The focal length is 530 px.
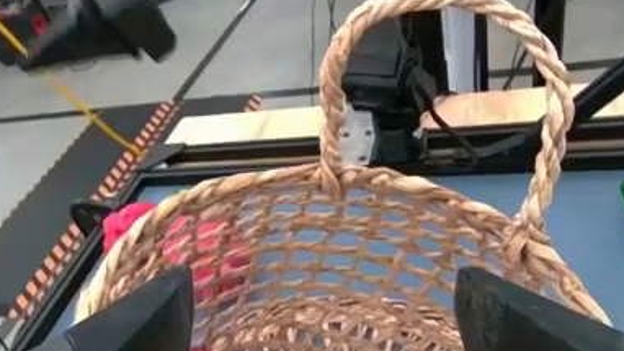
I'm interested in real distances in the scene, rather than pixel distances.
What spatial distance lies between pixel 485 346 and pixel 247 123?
759 millimetres

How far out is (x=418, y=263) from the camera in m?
0.41

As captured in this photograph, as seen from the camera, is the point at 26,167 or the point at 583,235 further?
the point at 26,167

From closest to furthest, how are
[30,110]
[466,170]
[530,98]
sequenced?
[466,170]
[530,98]
[30,110]

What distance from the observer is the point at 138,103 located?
10.390 ft

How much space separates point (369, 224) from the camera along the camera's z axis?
37.0 centimetres

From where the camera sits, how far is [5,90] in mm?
3886

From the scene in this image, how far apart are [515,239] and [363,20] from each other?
0.13 m

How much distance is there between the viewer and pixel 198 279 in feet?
1.29

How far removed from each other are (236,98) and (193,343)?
2.54 m

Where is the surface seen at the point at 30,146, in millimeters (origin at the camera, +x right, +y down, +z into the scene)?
(-1674, -175, 3039)

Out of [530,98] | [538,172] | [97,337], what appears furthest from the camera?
[530,98]

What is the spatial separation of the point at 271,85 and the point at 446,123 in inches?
89.44

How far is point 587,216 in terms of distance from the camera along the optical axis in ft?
1.77

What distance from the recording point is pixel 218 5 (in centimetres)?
425.9

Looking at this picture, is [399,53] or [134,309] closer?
[134,309]

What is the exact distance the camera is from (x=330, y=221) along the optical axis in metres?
0.38

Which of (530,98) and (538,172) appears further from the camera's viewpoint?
(530,98)

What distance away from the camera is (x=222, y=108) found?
2.84 meters

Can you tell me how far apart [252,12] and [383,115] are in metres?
3.52

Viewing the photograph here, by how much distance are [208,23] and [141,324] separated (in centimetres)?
412.7

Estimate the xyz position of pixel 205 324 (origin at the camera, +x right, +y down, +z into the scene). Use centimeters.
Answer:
(-8.8, 12.2, 42.4)

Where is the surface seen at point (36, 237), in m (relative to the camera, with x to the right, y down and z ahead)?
(-1.224, 0.275, 2.258)
